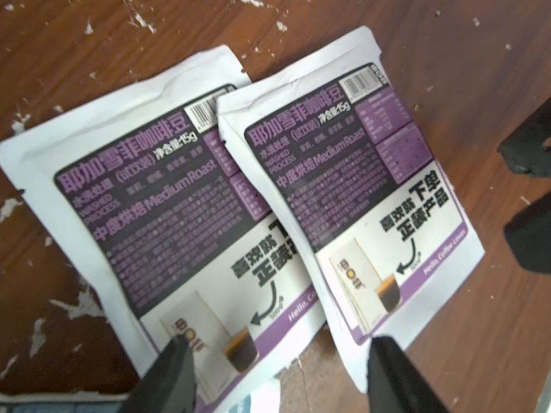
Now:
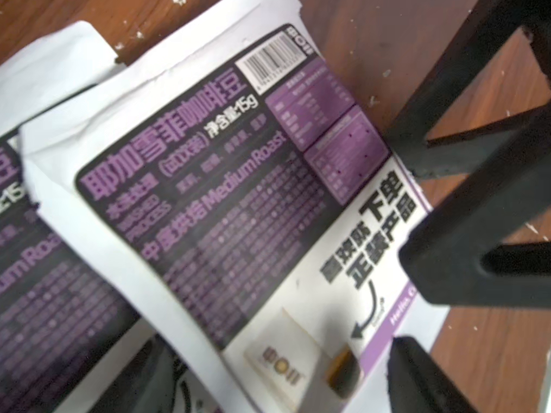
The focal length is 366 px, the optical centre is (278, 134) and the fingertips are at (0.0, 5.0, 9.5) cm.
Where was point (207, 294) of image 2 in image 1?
[311, 215]
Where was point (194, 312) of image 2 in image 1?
[302, 224]
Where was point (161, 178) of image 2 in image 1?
[291, 141]
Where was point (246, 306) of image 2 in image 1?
[333, 230]
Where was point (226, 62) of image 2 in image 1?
[333, 80]
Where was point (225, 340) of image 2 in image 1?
[318, 246]
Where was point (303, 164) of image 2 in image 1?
[375, 152]
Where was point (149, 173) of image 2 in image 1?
[285, 136]
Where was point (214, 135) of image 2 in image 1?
[323, 122]
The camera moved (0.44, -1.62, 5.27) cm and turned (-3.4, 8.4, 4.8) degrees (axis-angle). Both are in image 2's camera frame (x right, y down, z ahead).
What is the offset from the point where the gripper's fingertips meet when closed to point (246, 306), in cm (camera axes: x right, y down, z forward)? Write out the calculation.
In image 1: (333, 230)
Lens distortion: small
Corrected for the turn = (333, 230) rotated by (3.4, -8.4, -4.8) degrees = (285, 203)
Parallax in y = 203 - 306 = -103 px
Pixels from centre = 203 - 134 = 69 px
Depth = (focal length × move down - pixels from centre × move ahead) / parallax = (366 × (-1.62) - 69 × 5.27) / (-103) = (-592.92 - 363.63) / (-103) = -956.55 / (-103) = 9.3 cm
Right of the camera ≈ -0.8 cm
Down from the camera ≈ 4.1 cm
Offset = (right, down, depth) - fingertips = (-0.8, 4.1, 9.3) - (0.0, 5.0, 9.5) = (-0.8, -0.9, -0.2) cm
Is that point where the fingertips would close? yes
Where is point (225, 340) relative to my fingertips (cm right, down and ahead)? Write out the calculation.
In image 1: (318, 246)
Lens distortion: small
Corrected for the turn = (318, 246) rotated by (3.4, -8.4, -4.8) degrees = (272, 221)
Parallax in y = 221 - 340 = -119 px
Pixels from centre = 221 - 134 = 87 px
Depth = (focal length × move down - pixels from centre × move ahead) / parallax = (366 × (-1.62) - 87 × 5.27) / (-119) = (-592.92 - 458.49) / (-119) = -1051.41 / (-119) = 8.8 cm
Right of the camera ≈ -1.3 cm
Down from the camera ≈ 4.6 cm
Offset = (right, down, depth) - fingertips = (-1.3, 4.6, 8.8) - (0.0, 5.0, 9.5) = (-1.3, -0.4, -0.7) cm
Is that point where the fingertips would close? yes
